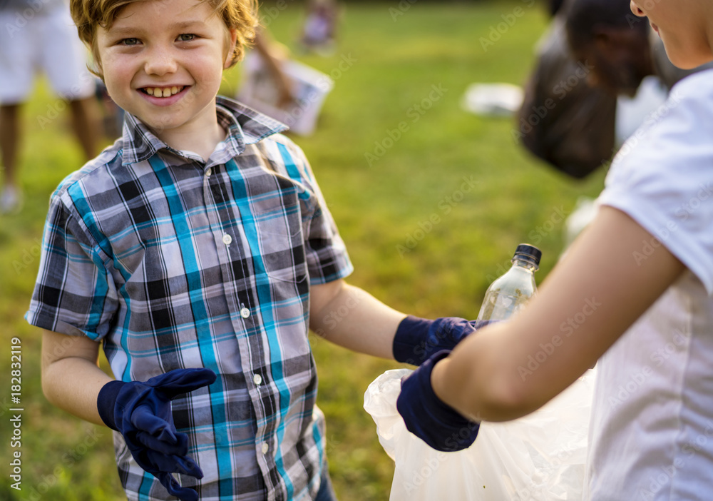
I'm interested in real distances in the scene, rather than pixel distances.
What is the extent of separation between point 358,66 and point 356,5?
31.9ft

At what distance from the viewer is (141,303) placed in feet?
3.78

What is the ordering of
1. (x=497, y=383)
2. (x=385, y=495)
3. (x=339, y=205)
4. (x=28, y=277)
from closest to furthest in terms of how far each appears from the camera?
(x=497, y=383) → (x=385, y=495) → (x=28, y=277) → (x=339, y=205)

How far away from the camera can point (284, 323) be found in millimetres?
1265

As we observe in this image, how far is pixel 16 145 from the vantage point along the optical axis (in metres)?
4.31

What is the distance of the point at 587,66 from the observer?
3168 millimetres

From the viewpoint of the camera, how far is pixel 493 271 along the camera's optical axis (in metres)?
3.69

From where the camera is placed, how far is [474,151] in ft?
18.9

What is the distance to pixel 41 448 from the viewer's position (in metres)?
2.39

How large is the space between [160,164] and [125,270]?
8.1 inches

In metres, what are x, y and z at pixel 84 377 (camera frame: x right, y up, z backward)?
(-0.50, -0.23, -1.17)

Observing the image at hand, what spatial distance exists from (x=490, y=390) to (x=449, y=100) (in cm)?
700

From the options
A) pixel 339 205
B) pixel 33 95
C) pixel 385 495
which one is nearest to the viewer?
pixel 385 495

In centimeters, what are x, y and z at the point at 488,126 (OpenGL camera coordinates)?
(135, 126, -653)

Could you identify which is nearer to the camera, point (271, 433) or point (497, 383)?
point (497, 383)

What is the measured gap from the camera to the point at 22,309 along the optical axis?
3223mm

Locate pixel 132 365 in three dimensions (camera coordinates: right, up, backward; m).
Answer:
(-0.42, -0.21, -1.19)

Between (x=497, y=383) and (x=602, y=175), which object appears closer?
(x=497, y=383)

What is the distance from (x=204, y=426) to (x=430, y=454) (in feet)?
1.38

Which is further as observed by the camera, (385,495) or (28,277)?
(28,277)

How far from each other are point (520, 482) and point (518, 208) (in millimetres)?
3529

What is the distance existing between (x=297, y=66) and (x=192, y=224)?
4.17 meters

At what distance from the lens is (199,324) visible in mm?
1181
